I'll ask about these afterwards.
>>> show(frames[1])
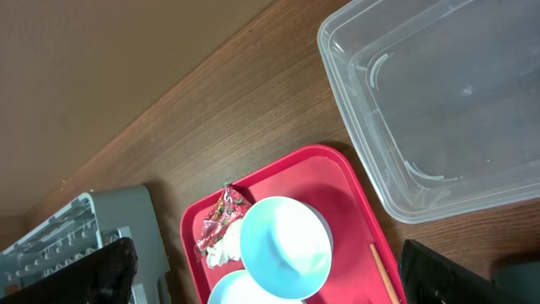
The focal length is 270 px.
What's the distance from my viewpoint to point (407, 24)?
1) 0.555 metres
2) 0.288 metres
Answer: 2
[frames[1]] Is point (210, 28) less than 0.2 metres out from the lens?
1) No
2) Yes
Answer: 1
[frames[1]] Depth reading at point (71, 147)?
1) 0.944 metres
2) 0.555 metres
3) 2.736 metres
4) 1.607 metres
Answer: 2
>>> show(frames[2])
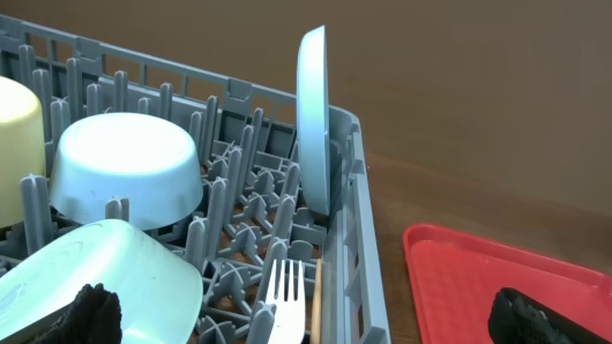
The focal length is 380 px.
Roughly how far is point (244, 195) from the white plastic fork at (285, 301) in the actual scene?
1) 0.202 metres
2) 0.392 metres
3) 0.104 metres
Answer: 1
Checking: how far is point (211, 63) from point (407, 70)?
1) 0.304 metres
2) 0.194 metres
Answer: 1
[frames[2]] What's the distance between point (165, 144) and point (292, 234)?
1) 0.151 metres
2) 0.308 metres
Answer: 1
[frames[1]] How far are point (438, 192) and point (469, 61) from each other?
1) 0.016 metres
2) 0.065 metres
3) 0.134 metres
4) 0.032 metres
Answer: 3
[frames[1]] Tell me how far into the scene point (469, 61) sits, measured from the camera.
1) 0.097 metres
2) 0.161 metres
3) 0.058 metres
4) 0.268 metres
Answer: 4
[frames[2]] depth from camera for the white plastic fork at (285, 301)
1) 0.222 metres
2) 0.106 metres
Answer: 1
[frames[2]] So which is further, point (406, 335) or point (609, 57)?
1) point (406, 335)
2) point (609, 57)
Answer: 2
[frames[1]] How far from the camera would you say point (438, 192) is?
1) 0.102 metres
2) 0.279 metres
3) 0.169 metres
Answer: 2
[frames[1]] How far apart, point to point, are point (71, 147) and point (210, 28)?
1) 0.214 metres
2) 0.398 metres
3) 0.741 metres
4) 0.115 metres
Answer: 2
